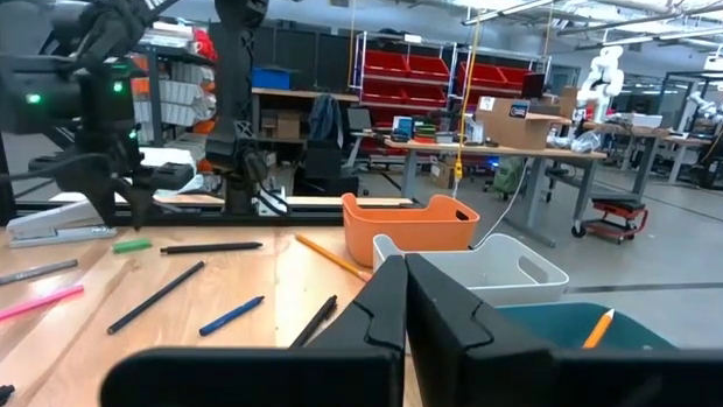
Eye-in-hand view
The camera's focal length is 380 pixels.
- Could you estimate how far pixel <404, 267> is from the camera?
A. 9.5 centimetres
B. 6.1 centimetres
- A
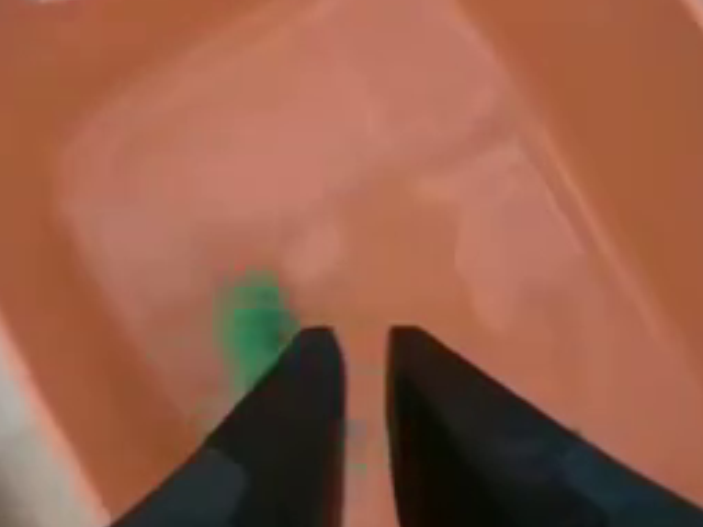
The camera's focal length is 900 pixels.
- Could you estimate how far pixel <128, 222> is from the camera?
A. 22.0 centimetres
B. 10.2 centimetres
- A
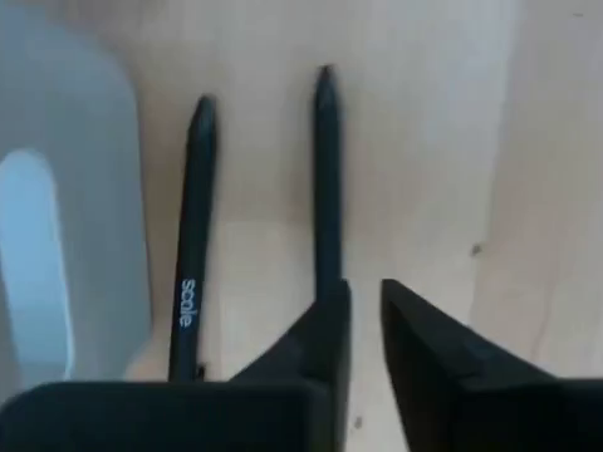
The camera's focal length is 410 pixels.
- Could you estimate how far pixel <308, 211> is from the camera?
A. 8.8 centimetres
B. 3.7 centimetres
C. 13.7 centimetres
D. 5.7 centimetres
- C
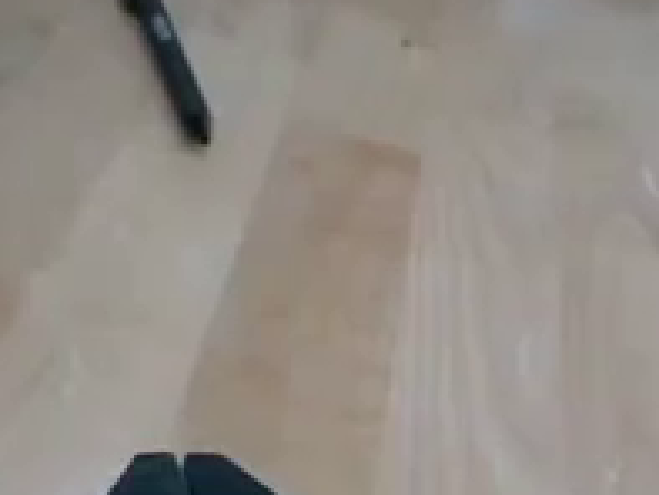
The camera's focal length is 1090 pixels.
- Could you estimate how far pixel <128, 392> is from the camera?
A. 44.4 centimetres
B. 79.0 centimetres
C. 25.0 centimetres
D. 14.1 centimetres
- C
